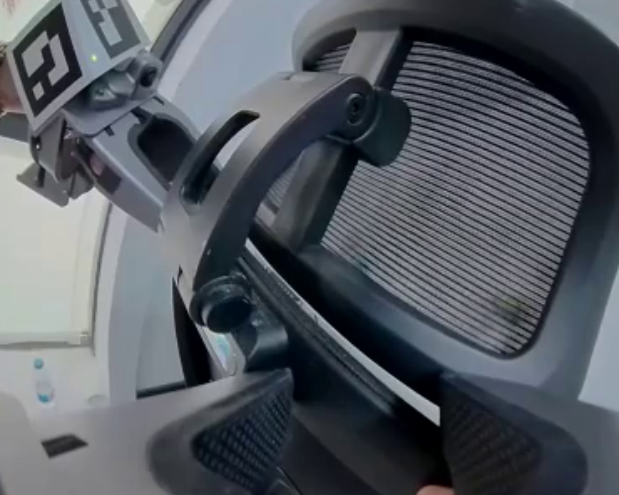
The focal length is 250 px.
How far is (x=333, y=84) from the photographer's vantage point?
0.312 feet

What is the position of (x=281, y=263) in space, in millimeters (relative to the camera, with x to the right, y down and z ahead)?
(-14, 8, 129)

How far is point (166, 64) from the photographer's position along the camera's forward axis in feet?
1.910

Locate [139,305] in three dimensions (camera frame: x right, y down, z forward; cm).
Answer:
(-45.5, 14.8, 62.7)

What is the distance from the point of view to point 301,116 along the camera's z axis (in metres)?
0.095

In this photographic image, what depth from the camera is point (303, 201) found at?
125 millimetres

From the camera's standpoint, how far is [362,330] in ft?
0.335

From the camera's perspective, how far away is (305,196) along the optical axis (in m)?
0.125

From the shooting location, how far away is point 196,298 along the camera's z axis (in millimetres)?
100

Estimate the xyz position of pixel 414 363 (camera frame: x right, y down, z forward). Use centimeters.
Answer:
(4.0, 4.7, 8.9)

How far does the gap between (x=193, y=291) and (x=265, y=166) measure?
0.187ft

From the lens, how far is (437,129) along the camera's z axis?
0.355 feet

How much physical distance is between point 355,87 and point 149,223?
0.163 m

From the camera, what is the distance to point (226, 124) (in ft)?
0.393
